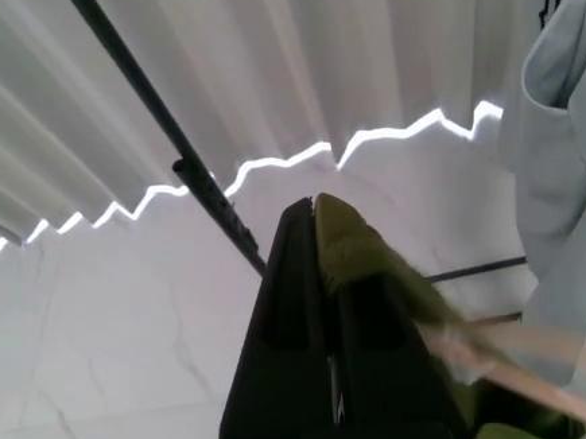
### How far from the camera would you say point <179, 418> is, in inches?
45.9 in.

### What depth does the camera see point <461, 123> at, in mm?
1392 mm.

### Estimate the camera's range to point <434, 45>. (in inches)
47.8 in.

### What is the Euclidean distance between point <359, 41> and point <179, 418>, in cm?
112.5 cm.

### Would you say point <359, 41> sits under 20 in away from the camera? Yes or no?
No.

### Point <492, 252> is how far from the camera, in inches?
46.4 in.

